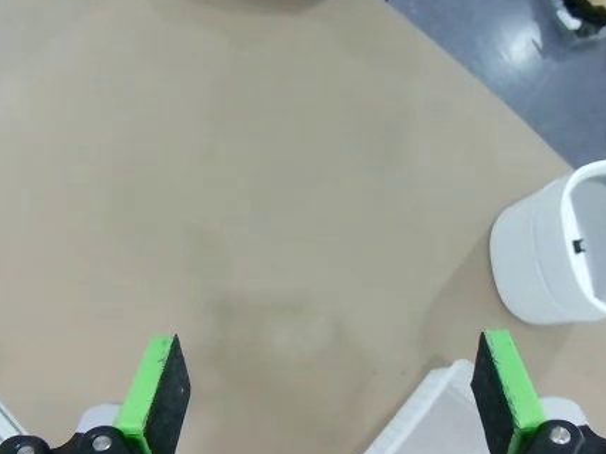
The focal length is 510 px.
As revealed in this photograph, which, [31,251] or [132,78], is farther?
[132,78]

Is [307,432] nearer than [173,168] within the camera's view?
Yes

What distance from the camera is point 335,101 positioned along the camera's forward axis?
0.520 m

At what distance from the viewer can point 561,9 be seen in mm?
1573

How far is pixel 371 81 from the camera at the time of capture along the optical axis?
530 millimetres

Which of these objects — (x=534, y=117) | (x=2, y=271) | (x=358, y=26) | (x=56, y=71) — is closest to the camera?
(x=2, y=271)

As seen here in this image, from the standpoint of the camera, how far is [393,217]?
0.501 m

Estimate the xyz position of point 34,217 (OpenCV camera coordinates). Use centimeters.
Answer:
(-26.5, -0.6, 46.2)

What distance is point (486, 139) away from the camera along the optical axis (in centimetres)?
53.1

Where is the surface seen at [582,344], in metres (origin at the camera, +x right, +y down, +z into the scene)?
(0.300, 0.131, 0.494)

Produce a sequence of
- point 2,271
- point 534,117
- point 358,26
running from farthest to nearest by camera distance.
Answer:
point 534,117 → point 358,26 → point 2,271

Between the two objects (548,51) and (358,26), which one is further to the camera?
(548,51)

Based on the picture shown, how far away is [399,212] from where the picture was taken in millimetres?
502

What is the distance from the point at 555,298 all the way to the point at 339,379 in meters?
0.207

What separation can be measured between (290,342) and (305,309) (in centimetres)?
3.4

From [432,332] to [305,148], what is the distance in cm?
21.9

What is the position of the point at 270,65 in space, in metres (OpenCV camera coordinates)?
(-0.036, -0.168, 0.521)

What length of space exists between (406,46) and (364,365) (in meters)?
0.345

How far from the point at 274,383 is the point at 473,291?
21.4cm

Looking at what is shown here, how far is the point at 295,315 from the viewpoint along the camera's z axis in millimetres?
471

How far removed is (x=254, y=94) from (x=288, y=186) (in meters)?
0.103

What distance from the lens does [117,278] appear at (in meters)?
0.460

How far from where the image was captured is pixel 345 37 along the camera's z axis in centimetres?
53.7
